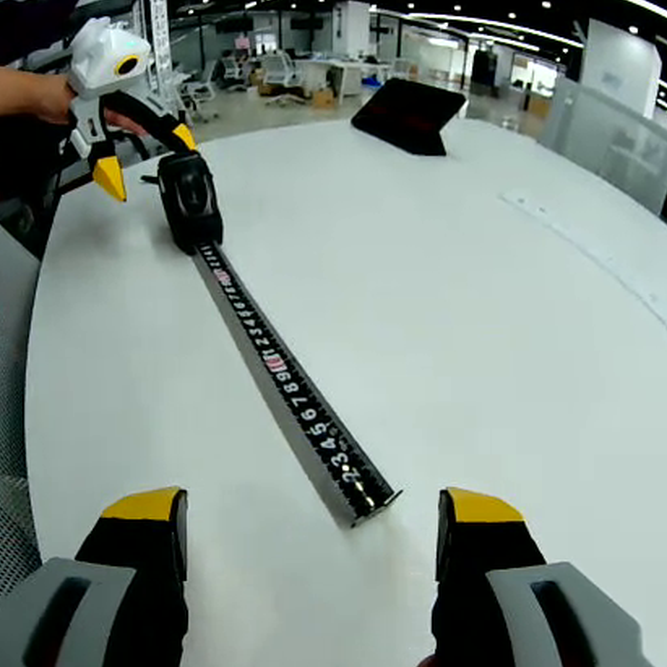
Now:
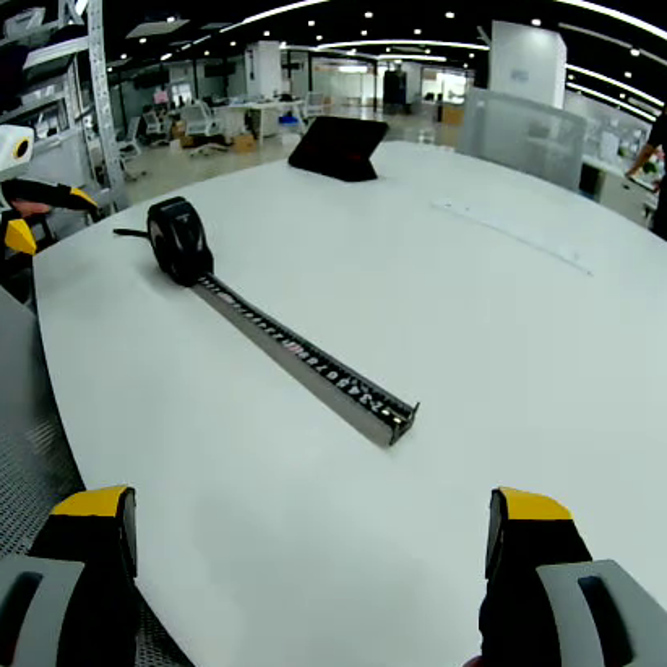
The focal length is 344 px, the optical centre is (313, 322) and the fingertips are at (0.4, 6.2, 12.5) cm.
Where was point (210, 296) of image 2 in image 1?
[207, 271]
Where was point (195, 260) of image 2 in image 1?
[199, 226]
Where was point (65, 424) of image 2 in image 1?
[27, 391]
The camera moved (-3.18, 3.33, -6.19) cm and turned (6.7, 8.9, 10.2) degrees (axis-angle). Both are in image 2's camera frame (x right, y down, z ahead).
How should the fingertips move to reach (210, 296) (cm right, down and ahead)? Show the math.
Match in image 1: (207, 271)
Lens distortion: small
With the camera's turn undone = (207, 271) rotated by (-6.7, -8.9, -10.2) degrees = (142, 335)
Parallax in x = 142 - 210 = -68 px
Pixels from centre = 142 - 313 = -171 px
Depth = (focal length × move right - pixels from centre × move ahead) / parallax = (344 × (-3.18) - (-171) × (-6.19)) / (-68) = (-1093.92 - 1058.49) / (-68) = -2152.41 / (-68) = 31.7 cm
Right of the camera ≈ -9.8 cm
Down from the camera ≈ -2.5 cm
From the fingertips = (right, down, depth) - fingertips = (-9.8, -2.5, 31.7) - (0.4, 6.2, 12.5) = (-10.2, -8.7, 19.2) cm
Would closing now pinch that exact spot? no
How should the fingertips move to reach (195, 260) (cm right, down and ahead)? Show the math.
Match in image 1: (199, 226)
Lens distortion: small
With the camera's turn undone = (199, 226) rotated by (-6.7, -8.9, -10.2) degrees = (127, 290)
Parallax in x = 127 - 195 = -68 px
Pixels from centre = 127 - 313 = -186 px
Depth = (focal length × move right - pixels from centre × move ahead) / parallax = (344 × (-3.18) - (-186) × (-6.19)) / (-68) = (-1093.92 - 1151.34) / (-68) = -2245.26 / (-68) = 33.0 cm
Right of the camera ≈ -11.9 cm
Down from the camera ≈ -6.3 cm
From the fingertips = (right, down, depth) - fingertips = (-11.9, -6.3, 33.0) - (0.4, 6.2, 12.5) = (-12.3, -12.5, 20.5) cm
Would closing now pinch that exact spot? no
